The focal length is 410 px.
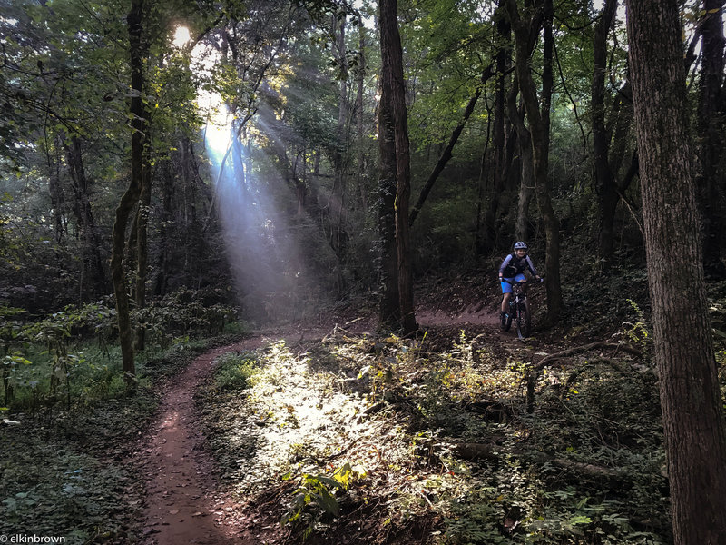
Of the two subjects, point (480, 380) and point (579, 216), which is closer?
point (480, 380)

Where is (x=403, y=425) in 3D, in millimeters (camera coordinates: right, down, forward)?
(509, 1929, 5199)

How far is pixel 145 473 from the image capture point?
18.2ft

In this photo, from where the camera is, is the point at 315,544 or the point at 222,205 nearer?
the point at 315,544

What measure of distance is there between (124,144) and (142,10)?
273 inches

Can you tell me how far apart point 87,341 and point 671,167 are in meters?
19.3

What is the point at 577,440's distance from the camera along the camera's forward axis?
4336 millimetres

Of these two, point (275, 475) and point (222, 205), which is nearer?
point (275, 475)

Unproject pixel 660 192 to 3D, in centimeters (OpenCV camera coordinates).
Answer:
(203, -55, 281)

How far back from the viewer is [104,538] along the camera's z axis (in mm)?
4031

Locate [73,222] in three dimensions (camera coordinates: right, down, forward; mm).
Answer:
(-15659, -2680, 22328)

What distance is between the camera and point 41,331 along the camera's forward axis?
691cm

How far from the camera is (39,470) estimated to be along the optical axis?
4887mm

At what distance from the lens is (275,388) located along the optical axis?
26.1ft

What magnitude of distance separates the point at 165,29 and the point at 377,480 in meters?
10.0

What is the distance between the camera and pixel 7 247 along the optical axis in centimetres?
713

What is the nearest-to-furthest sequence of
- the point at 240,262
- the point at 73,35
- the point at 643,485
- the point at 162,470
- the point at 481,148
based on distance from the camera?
the point at 643,485, the point at 162,470, the point at 73,35, the point at 481,148, the point at 240,262

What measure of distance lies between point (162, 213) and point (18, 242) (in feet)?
53.3

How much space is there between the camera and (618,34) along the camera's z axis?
13.0 metres

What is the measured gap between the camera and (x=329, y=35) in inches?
215

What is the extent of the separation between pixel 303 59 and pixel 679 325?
27.7 meters

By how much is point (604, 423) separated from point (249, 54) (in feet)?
83.6

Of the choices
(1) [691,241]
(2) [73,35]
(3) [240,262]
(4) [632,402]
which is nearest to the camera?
(1) [691,241]
